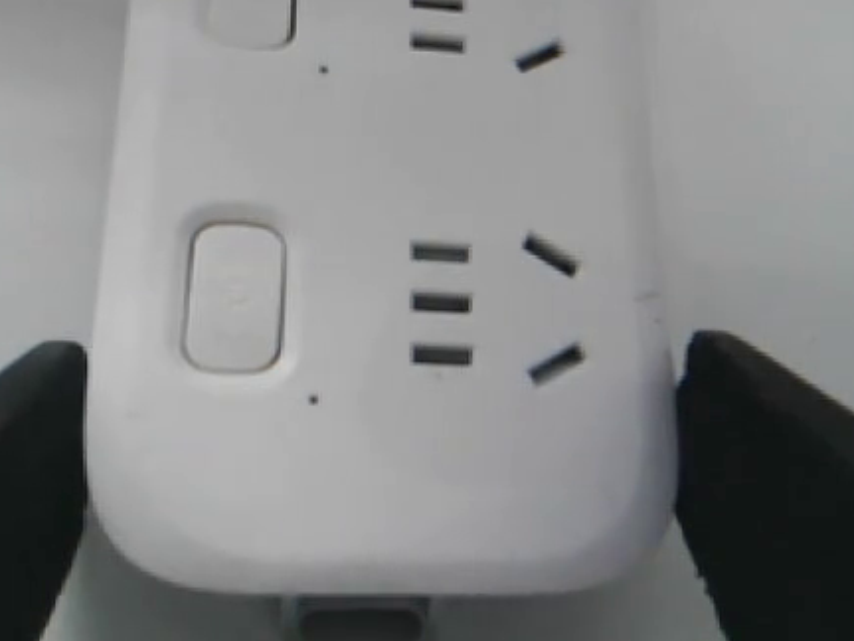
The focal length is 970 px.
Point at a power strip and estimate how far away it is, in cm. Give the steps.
Position in the image: (384, 370)
Endpoints: (113, 176), (649, 176)
Size in pixels = 649 - 113 = 536 px
Actual size: about 7.0 cm
Depth = focal length * actual size / size in pixels = 970 * 7.0 / 536 = 12.7 cm
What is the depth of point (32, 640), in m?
0.104
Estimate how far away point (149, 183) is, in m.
0.119
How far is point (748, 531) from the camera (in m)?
0.102
